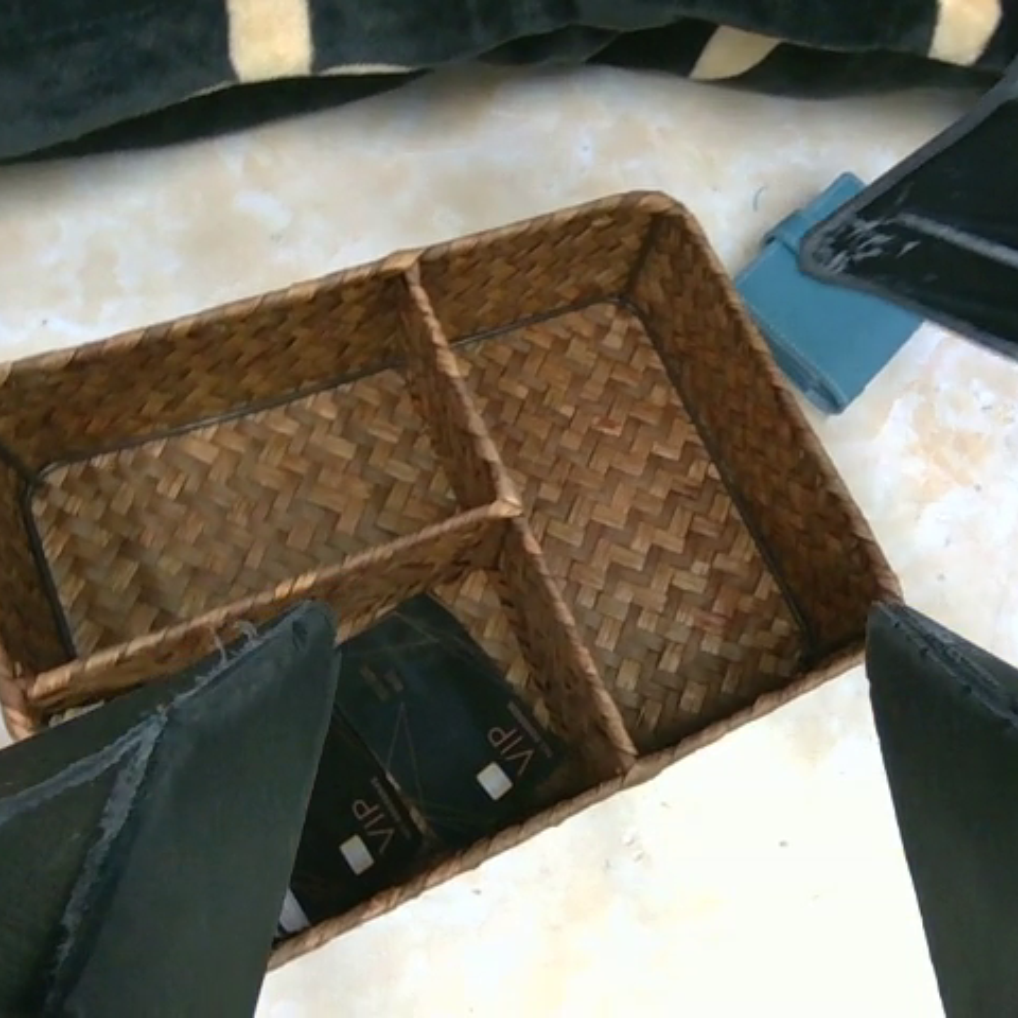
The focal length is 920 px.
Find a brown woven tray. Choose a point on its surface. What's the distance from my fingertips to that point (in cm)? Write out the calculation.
Where the fingertips would meet: at (598, 628), depth ≈ 14.9 cm
Brown woven tray: at (149, 503), depth ≈ 34.2 cm
Forward = object depth − fingertip depth = 34.2 − 14.9 = 19.3 cm
Right of the fingertips ≈ -16.8 cm
Down from the fingertips ≈ -2.1 cm
Distance = √(forward² + right² + down²) = √(19.3² + (-16.8)² + (-2.1)²) = 25.7 cm
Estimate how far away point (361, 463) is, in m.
0.365
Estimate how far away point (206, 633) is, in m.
0.272
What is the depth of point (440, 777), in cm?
32.6
